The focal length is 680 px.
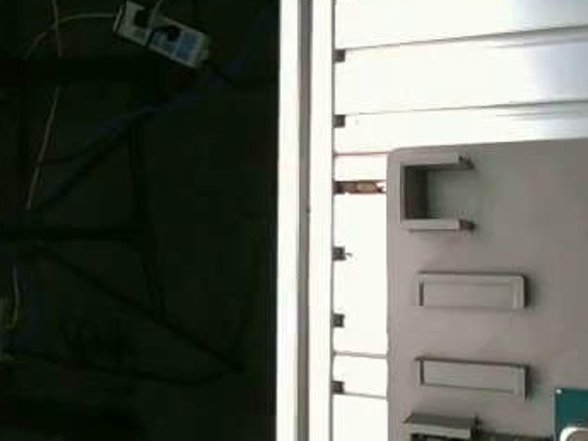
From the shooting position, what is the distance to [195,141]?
4.121 ft

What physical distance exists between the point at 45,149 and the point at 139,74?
0.833 feet

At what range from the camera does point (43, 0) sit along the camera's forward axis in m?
1.361

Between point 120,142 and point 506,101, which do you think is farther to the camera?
point 120,142

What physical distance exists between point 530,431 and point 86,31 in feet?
4.034

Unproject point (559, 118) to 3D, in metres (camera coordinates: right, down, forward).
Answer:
(0.133, -0.051, 0.340)

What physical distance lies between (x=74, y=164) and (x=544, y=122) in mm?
1139

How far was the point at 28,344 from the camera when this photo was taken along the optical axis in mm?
1356

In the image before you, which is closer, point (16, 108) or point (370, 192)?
point (370, 192)

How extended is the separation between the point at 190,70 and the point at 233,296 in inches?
16.81

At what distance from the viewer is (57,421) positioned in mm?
1334

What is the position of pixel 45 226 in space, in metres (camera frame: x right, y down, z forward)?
(-0.501, 0.012, 1.348)

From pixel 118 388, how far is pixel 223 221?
15.15 inches

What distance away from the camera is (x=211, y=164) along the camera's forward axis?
1.245 m

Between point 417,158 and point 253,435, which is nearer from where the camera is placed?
point 417,158

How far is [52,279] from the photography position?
1.341 meters

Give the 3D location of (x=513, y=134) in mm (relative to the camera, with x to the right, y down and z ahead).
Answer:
(112, -44, 347)

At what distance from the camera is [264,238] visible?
47.54 inches

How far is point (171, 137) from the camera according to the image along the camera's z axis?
127.0 cm

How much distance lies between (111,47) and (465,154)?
3.635ft

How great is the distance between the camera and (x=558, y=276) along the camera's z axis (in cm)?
33.2
